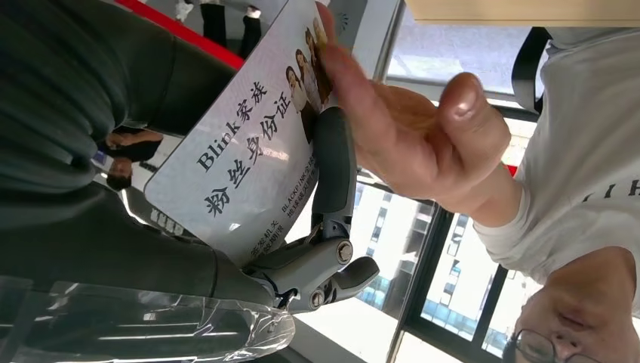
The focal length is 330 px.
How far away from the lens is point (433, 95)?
123.25 inches
